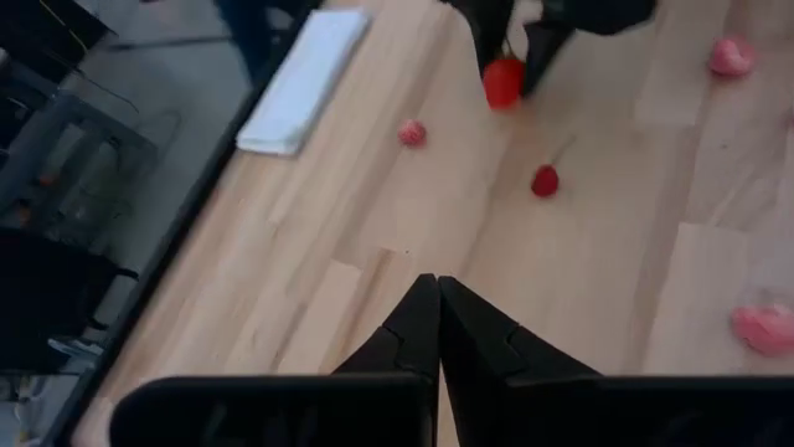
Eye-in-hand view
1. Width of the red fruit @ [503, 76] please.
34 millimetres
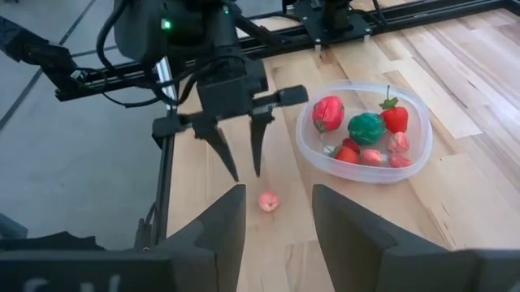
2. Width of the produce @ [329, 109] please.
46 millimetres
